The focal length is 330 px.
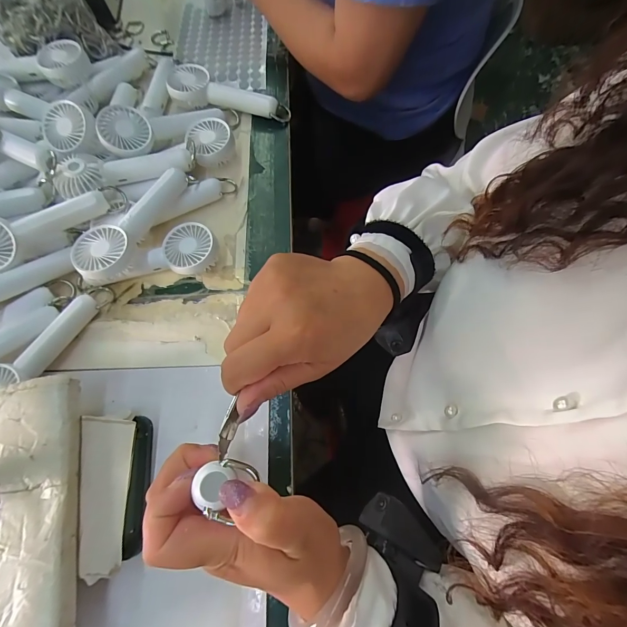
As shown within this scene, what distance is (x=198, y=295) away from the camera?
36.4 cm

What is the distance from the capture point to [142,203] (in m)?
0.342

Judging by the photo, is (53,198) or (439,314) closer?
(439,314)

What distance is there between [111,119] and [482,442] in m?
0.476

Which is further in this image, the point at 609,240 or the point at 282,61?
the point at 282,61

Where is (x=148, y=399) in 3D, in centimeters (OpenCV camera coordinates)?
(-16.8, 8.7, 33.5)

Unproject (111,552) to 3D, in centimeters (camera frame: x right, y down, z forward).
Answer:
(-16.3, 19.3, 26.5)

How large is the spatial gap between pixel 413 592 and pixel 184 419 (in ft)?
0.772

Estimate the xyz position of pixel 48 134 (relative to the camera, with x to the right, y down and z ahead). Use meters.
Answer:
(-0.297, -0.200, 0.369)

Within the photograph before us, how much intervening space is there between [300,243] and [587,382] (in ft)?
3.169

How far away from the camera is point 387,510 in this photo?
0.250m

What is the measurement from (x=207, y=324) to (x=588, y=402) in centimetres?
31.4

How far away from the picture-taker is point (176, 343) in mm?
347

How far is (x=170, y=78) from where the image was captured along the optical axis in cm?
41.9

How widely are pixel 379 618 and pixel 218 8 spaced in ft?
2.359

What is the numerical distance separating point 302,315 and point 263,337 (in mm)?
25

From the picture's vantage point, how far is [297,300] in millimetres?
191

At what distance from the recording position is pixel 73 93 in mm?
434

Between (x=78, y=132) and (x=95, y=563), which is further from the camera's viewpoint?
(x=78, y=132)

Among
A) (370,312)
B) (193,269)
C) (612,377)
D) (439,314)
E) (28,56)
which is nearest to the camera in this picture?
(612,377)

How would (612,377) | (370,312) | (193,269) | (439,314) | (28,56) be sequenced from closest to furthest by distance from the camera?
(612,377)
(370,312)
(439,314)
(193,269)
(28,56)

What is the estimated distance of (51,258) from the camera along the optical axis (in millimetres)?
359

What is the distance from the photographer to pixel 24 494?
26.2 centimetres
